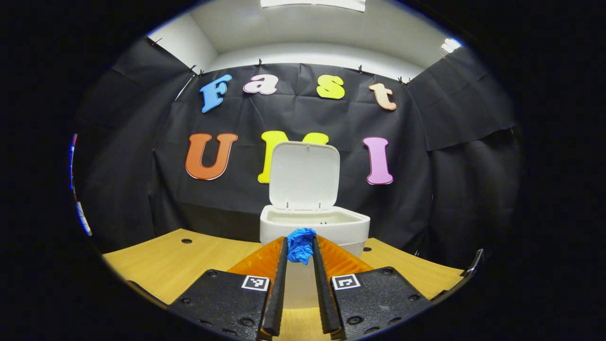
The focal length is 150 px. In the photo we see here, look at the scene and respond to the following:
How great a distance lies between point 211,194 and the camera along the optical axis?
2.108 ft

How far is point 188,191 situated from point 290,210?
610 mm

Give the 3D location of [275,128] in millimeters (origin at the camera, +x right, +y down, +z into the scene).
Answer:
(-133, -268, 745)

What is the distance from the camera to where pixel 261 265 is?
0.090 meters

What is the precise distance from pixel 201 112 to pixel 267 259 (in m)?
0.946

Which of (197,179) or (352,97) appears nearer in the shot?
(197,179)

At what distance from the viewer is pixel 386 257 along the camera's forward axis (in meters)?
0.455

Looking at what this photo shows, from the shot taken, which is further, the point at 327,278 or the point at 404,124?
the point at 404,124

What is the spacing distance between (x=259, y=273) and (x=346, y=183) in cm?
73.5

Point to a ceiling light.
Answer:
(312,3)

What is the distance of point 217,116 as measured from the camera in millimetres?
695

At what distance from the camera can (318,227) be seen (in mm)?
200

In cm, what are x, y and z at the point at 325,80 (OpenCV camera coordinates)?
(15.6, -68.6, 80.4)

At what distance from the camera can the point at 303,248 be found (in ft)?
0.451

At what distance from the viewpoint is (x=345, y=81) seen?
2.668 feet

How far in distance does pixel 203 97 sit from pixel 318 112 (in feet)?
2.403

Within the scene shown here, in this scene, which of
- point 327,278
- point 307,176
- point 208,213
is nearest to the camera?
point 327,278

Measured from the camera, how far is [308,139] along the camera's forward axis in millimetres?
750
